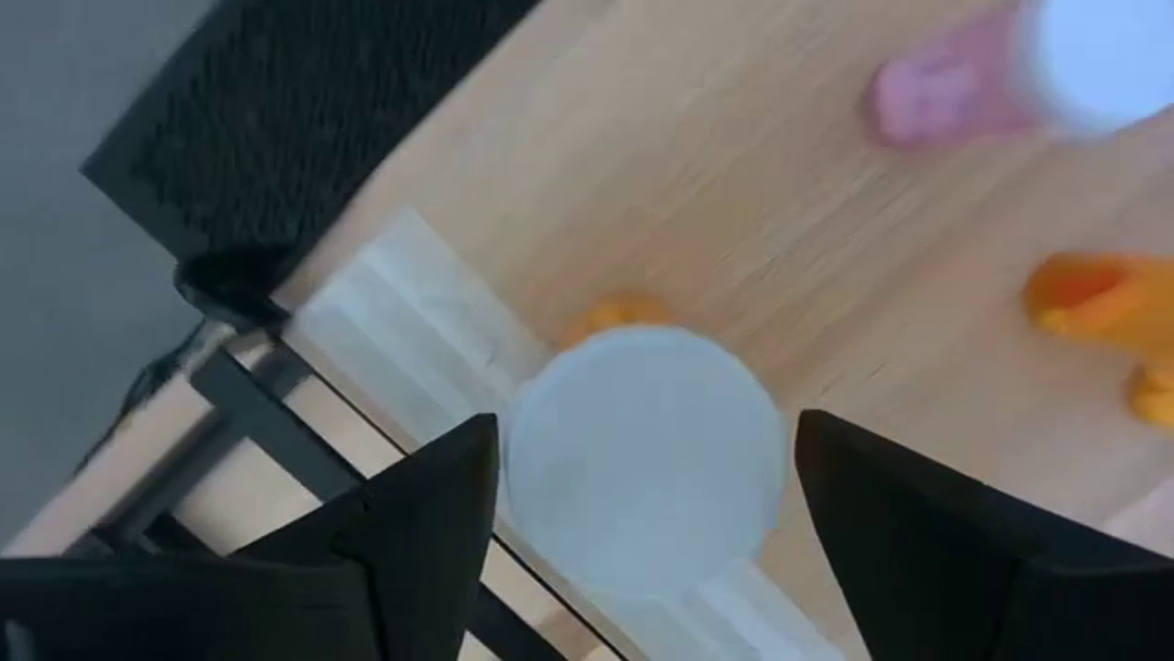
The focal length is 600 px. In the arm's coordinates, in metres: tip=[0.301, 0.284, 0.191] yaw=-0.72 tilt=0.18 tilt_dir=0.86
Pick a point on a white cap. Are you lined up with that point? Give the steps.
White cap: at (646, 441)
Spot straight below the gripper: (647, 439)
Offset right in the image ≈ -0.002 m
Offset up in the image ≈ 0.009 m
Image right, in the arm's axes = (cos(yaw), sin(yaw)) = (cos(-0.72), sin(-0.72)) = (0.752, -0.659)
Image up, in the arm's axes = (-sin(yaw), cos(yaw)) = (0.659, 0.752)
Move = offset right × image right + offset up × image up = -0.002 × (0.752, -0.659) + 0.009 × (0.659, 0.752) = (0.004, 0.008) m
Target = tip + move = (0.301, 0.284) + (0.004, 0.008) = (0.305, 0.292) m
Length of the move = √(0.004² + 0.008²) = 0.009 m
Lined up (within 0.02 m)? 0.009 < 0.02, so yes
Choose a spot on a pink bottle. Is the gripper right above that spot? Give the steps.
Pink bottle: at (1053, 63)
Spot straight below the gripper: (647, 439)
Offset right in the image ≈ 0.056 m
Offset up in the image ≈ 0.061 m
Image right, in the arm's axes = (cos(yaw), sin(yaw)) = (cos(-0.72), sin(-0.72)) = (0.752, -0.659)
Image up, in the arm's axes = (-sin(yaw), cos(yaw)) = (0.659, 0.752)
Move = offset right × image right + offset up × image up = 0.056 × (0.752, -0.659) + 0.061 × (0.659, 0.752) = (0.082, 0.009) m
Target = tip + move = (0.301, 0.284) + (0.082, 0.009) = (0.383, 0.293) m
Length of the move = √(0.082² + 0.009²) = 0.082 m
Lined up (within 0.02 m)? 0.082 ≥ 0.02, so no
